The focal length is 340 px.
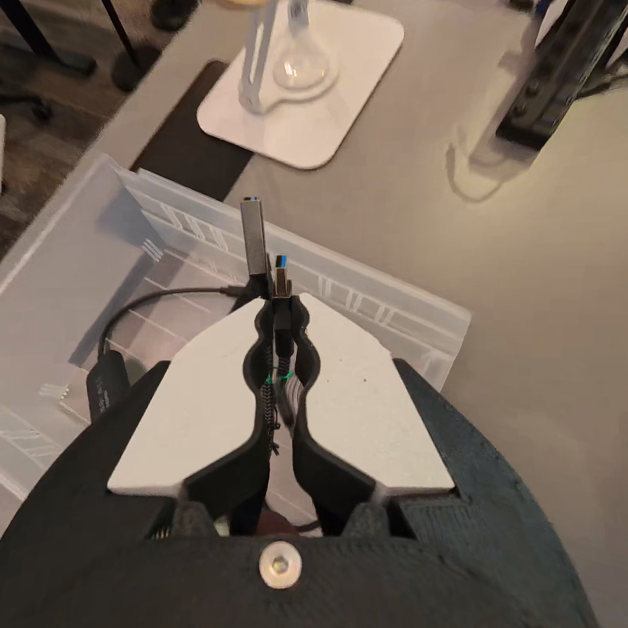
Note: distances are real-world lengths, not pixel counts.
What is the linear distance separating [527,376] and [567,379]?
1.18 inches

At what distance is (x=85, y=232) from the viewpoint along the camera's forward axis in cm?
25.6

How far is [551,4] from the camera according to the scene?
37.6 centimetres

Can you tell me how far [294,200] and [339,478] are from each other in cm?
32.4

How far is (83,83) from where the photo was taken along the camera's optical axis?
1444mm

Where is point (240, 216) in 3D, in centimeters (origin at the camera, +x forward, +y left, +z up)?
(22.8, 5.1, 6.5)

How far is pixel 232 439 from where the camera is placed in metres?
0.069

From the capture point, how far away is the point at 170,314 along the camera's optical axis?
1.023ft

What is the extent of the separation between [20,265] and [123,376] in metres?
0.105

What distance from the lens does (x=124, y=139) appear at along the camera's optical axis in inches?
15.13

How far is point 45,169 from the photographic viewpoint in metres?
1.294

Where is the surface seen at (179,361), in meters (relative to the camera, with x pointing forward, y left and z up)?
(0.089, 0.037, -0.013)

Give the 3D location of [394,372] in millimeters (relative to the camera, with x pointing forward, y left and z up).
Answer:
(91, -20, -16)

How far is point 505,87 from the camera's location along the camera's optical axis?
0.392 metres

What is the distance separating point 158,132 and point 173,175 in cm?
6.7

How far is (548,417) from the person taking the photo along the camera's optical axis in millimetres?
282

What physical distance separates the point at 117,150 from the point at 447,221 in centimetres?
36.7

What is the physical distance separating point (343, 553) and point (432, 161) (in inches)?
15.05
